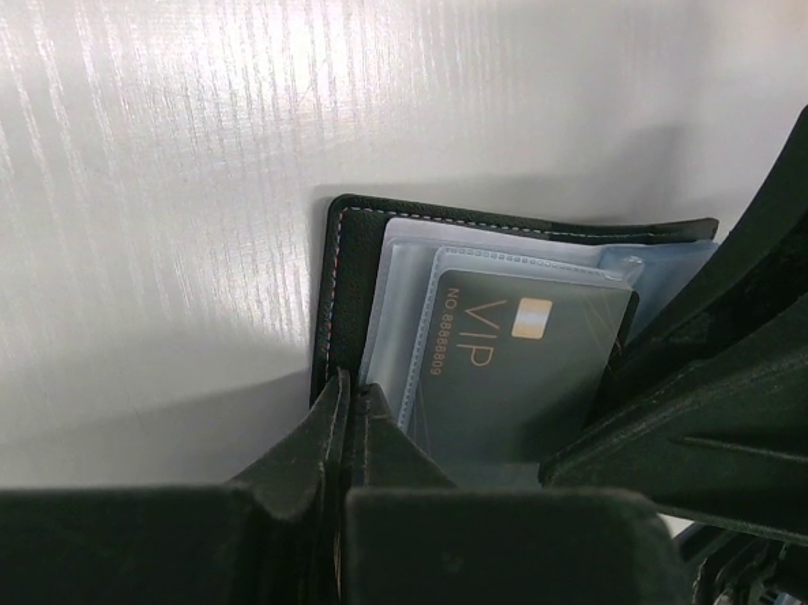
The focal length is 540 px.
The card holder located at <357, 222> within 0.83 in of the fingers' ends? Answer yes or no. no
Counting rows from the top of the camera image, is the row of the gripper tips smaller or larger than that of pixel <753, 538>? smaller
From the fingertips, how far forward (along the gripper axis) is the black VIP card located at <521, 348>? 0.6 cm
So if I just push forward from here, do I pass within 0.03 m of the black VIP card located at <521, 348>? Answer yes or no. no
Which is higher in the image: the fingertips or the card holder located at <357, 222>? the card holder located at <357, 222>
